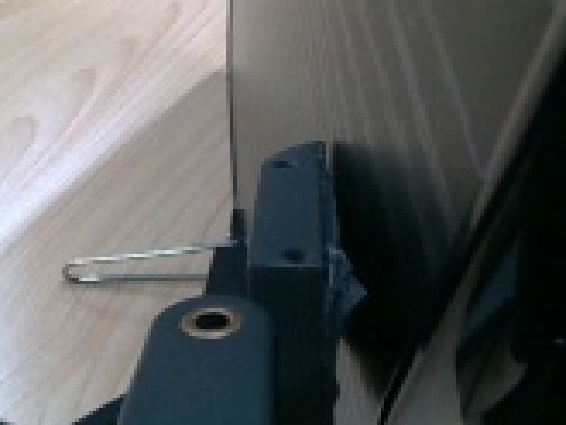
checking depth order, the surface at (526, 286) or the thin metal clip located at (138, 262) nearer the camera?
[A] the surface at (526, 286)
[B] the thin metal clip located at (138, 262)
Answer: A
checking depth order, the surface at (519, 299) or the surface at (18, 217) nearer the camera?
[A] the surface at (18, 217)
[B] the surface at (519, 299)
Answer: B
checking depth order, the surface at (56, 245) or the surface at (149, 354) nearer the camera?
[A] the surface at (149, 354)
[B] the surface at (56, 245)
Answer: A
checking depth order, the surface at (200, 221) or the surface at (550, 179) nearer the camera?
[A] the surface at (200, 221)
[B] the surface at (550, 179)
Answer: B
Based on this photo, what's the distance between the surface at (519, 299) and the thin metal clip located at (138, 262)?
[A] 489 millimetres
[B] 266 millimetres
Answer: B
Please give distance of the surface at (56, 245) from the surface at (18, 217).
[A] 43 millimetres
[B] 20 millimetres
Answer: B
